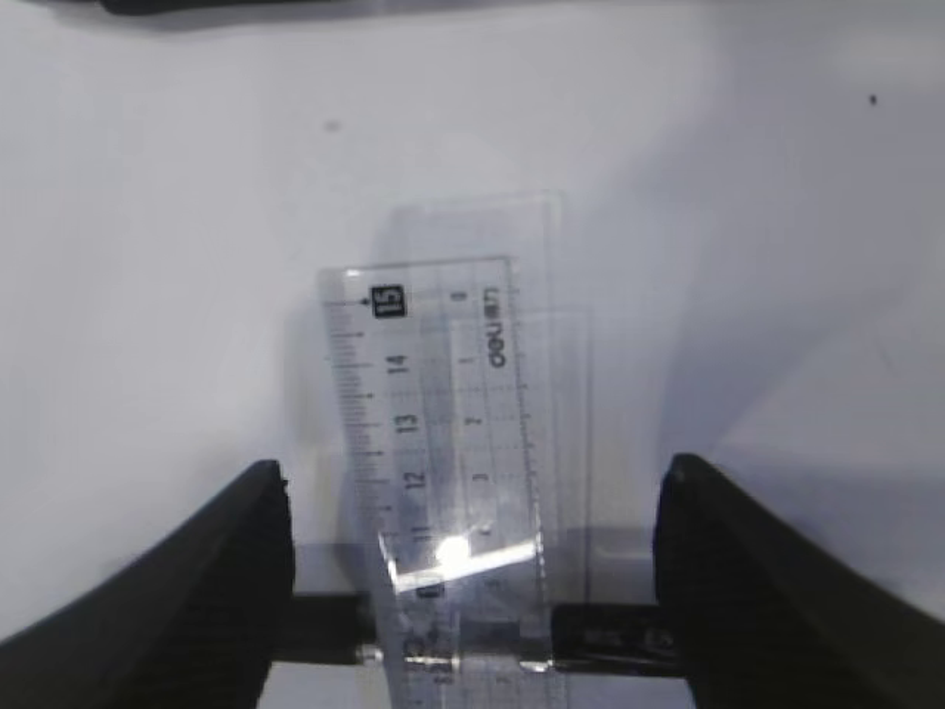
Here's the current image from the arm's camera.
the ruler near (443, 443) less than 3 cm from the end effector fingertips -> Yes.
